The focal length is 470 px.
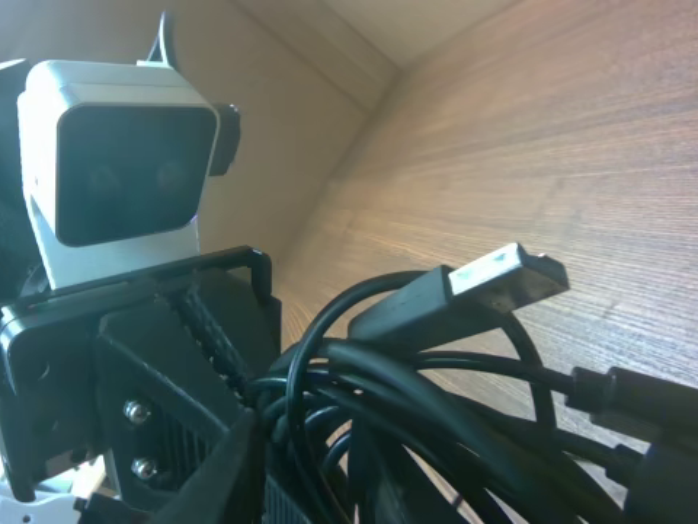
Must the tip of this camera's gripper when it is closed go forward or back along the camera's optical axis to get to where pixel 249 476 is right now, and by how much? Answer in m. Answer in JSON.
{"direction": "back", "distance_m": 0.023}

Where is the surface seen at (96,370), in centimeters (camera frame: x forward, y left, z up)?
(12.4, 6.9, -3.0)

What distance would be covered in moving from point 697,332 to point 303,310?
50.3 centimetres

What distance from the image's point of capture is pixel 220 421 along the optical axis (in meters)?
0.109

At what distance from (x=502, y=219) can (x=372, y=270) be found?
7.47 inches

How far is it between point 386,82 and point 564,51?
50.1 centimetres

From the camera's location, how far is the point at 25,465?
12.7 centimetres

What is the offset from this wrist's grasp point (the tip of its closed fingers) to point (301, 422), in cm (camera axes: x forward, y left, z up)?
(0.8, 0.3, 0.0)

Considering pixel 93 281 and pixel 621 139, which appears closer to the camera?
pixel 93 281

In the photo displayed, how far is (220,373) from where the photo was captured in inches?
5.15

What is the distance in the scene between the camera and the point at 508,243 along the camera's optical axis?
0.391 metres

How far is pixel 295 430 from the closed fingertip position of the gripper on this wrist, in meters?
0.008

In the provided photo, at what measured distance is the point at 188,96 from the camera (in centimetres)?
11.9

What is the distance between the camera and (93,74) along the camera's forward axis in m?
0.108

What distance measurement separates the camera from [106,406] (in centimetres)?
12.3

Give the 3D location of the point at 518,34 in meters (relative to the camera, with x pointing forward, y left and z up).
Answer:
(0.580, -0.203, 0.274)

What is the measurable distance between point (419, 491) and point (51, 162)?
103 mm

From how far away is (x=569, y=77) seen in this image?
445mm

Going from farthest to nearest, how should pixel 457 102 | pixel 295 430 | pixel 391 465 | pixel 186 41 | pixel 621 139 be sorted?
pixel 186 41
pixel 457 102
pixel 621 139
pixel 295 430
pixel 391 465

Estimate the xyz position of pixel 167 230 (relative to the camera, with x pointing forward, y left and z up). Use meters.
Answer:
(0.139, 0.055, 0.009)

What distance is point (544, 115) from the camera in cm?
44.5

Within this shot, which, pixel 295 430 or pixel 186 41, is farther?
pixel 186 41

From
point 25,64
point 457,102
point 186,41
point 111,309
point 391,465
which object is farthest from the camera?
point 186,41

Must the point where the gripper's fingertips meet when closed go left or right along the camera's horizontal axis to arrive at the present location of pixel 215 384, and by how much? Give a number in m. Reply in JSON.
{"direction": "left", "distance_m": 0.026}

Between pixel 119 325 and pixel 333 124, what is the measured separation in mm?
848

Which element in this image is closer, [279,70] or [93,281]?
[93,281]
